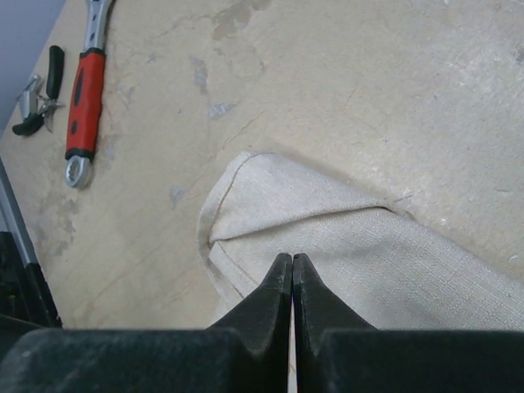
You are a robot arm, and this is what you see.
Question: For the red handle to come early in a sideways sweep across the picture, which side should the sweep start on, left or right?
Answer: left

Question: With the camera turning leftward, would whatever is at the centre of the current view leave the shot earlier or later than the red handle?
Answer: earlier

